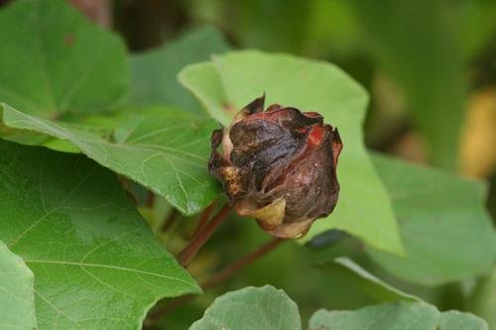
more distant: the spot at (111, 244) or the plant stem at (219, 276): the plant stem at (219, 276)
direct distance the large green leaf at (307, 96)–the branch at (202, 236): 7.1 cm
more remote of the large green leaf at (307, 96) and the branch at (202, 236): the large green leaf
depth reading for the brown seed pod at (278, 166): 24.7 cm
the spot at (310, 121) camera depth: 25.0 cm
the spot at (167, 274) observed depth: 25.2 cm
